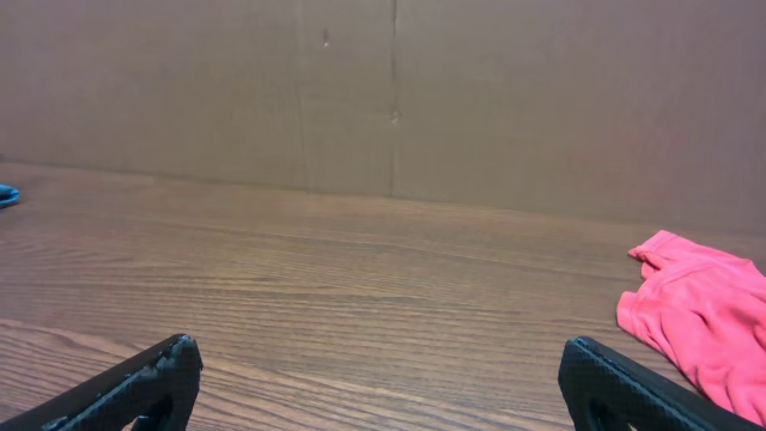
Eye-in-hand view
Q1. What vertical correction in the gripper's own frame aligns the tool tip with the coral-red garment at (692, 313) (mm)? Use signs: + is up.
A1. -166

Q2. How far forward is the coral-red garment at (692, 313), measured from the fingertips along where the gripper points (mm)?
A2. 224

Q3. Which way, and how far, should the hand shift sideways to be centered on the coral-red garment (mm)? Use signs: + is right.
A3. 296

